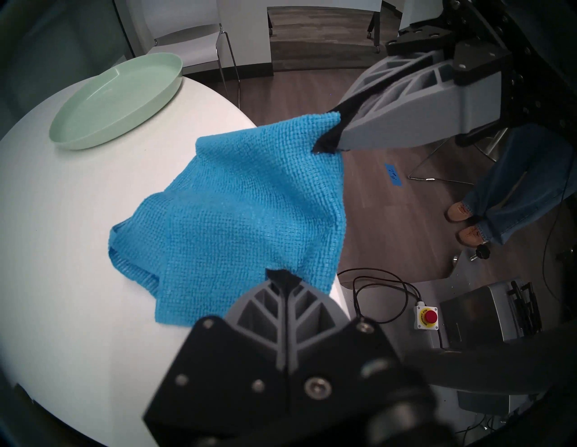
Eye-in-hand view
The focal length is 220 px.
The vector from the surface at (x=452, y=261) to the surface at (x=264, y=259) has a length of 1043 mm.
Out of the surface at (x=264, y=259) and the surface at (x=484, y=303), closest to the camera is the surface at (x=264, y=259).
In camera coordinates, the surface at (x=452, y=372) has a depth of 387 mm.
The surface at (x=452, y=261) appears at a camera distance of 863 mm.
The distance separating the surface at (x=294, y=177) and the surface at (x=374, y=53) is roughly 2534 mm.
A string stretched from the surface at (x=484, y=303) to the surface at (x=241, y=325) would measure 713 mm.
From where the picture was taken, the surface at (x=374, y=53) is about 1885 mm away.
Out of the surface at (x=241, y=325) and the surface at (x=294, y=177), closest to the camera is the surface at (x=241, y=325).
